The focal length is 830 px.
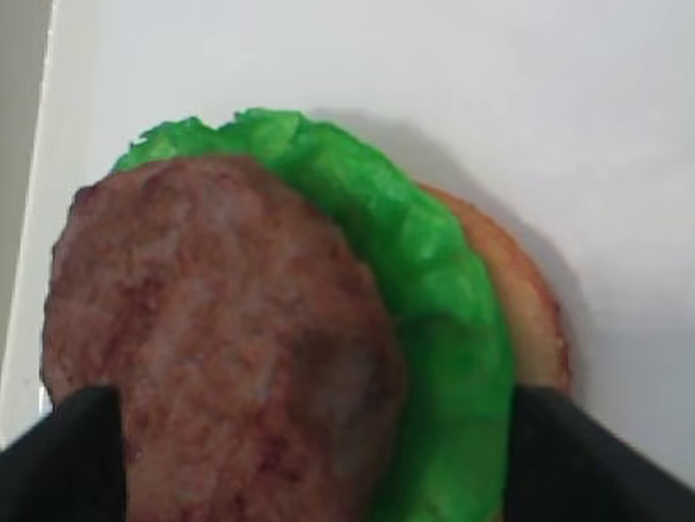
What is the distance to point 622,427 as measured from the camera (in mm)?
173

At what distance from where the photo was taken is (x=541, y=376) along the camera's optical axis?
0.161 metres

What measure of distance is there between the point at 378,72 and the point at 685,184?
6.9 centimetres

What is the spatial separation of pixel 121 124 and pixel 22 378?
8.7cm

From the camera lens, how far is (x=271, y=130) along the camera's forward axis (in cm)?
17.5

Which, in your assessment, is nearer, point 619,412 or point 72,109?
point 619,412

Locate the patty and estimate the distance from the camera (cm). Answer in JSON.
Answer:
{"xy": [228, 368], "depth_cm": 16.1}

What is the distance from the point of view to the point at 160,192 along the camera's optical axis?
16.4 cm

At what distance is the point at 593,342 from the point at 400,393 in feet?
0.151

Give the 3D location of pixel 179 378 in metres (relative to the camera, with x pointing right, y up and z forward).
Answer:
(-0.034, -0.024, 0.168)

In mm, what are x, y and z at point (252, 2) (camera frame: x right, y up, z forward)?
(-23, 62, 200)

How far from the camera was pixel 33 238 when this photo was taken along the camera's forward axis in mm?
243

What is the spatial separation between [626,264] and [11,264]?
0.173m

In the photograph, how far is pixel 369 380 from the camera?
0.489 ft

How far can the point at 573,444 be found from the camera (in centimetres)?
9.9

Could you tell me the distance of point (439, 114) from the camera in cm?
18.2

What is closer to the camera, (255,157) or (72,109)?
(255,157)

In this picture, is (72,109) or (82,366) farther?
(72,109)
